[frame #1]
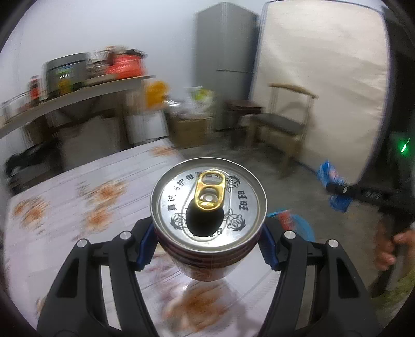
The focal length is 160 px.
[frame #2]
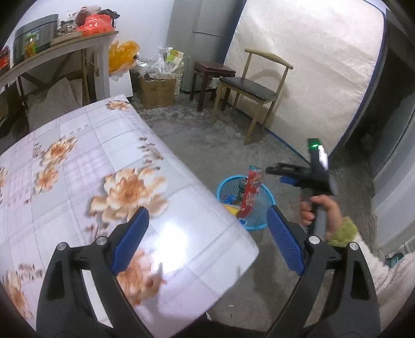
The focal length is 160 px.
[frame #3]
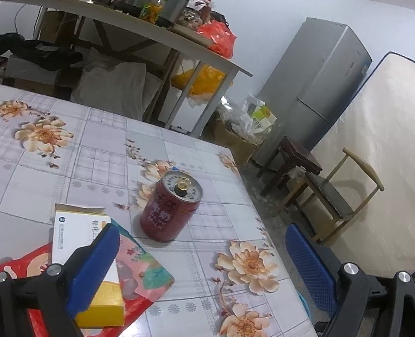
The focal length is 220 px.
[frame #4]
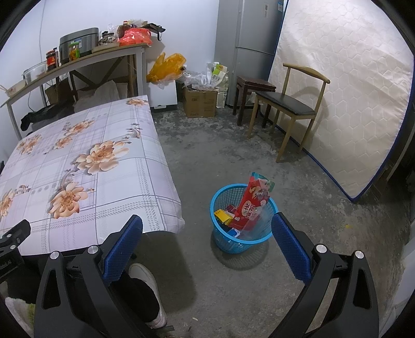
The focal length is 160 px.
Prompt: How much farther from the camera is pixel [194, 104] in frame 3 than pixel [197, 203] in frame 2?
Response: 146.6 cm

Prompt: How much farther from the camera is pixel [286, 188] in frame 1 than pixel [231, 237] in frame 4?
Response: 65.7 cm

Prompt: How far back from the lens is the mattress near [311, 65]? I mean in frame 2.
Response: about 94.0 cm

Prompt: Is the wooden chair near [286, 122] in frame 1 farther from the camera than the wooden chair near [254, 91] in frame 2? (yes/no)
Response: yes

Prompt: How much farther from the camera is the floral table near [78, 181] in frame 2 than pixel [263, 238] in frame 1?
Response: 13.3 cm

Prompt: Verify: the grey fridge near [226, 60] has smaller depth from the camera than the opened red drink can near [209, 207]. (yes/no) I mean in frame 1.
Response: no

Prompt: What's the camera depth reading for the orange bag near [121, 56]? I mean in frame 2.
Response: about 114.3 cm

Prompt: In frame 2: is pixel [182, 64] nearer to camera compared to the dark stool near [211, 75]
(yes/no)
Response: no

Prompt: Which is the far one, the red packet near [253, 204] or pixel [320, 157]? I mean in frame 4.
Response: pixel [320, 157]

